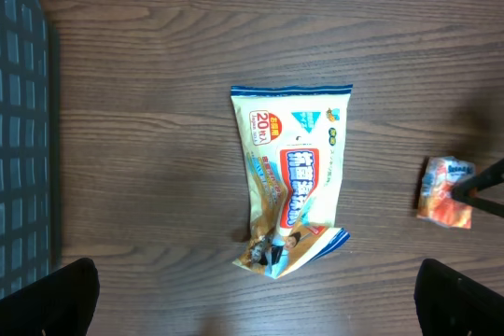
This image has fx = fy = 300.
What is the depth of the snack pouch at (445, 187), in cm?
34.9
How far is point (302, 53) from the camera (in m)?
0.359
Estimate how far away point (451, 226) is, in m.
0.348
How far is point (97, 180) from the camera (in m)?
0.360
